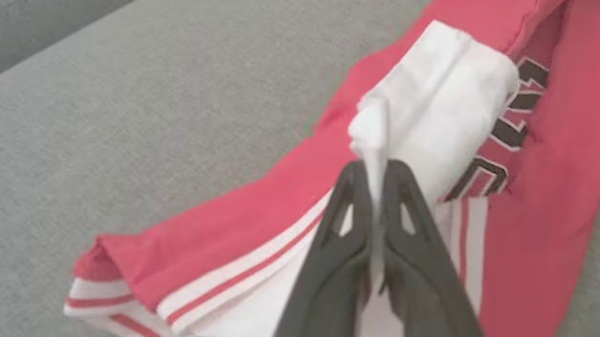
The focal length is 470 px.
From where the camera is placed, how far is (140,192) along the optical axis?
0.856ft

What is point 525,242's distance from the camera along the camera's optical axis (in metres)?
0.210

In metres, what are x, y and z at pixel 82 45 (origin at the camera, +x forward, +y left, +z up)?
(0.367, 0.159, 0.092)

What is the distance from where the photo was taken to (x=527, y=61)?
290mm

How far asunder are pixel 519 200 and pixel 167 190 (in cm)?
18.2

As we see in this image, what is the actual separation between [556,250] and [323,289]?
0.182 meters

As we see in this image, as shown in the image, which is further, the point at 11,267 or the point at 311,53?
the point at 311,53

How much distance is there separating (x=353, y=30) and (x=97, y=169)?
0.604 ft

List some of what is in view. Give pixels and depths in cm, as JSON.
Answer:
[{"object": "white armhole panel", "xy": [452, 94], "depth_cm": 15.0}]

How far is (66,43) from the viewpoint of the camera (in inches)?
14.88

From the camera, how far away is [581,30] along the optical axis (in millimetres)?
285

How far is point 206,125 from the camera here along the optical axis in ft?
0.932

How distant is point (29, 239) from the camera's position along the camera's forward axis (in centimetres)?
25.3

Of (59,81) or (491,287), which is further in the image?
(59,81)

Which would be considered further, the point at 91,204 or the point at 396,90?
the point at 91,204

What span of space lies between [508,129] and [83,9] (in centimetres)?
44.2

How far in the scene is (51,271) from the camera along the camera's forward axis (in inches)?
9.43

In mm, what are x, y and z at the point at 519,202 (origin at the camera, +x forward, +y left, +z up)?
(224, -111, -18)
